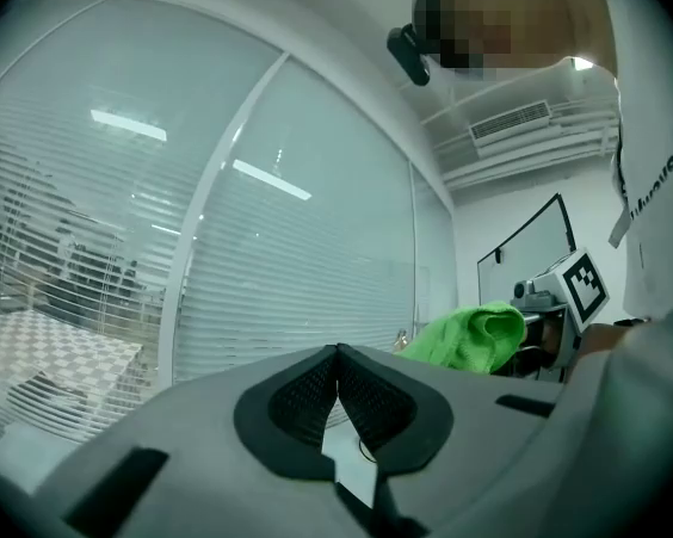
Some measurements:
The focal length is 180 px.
In camera coordinates, pixel 216,338 has a depth of 38.0 centimeters.
Relative to the camera, pixel 161,235 sits at a depth of 30.1 centimeters.
The depth of pixel 409,316 is 96.7 centimeters.
Ranking pixel 310,273 and pixel 167,320 by depth, the farther comes out as pixel 310,273.
Pixel 443,222 sits 158.9 centimeters from the camera.
The distance from pixel 167,320 to pixel 409,316 is 103.5 centimeters.
The z-distance from the camera to pixel 432,248 is 129.1 centimeters.
